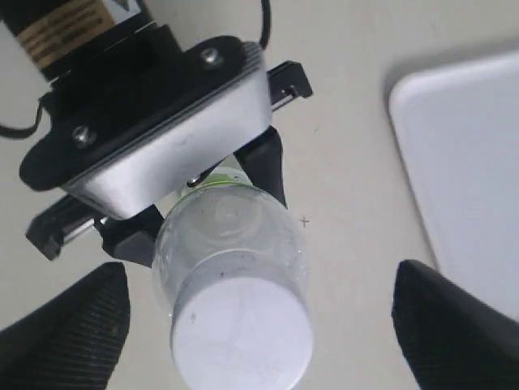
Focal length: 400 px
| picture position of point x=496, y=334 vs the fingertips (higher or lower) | Lower. |
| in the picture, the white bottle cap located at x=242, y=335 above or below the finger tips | Below. |
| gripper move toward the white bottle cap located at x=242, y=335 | Left 0.6 cm, down 0.5 cm and back 1.2 cm. |
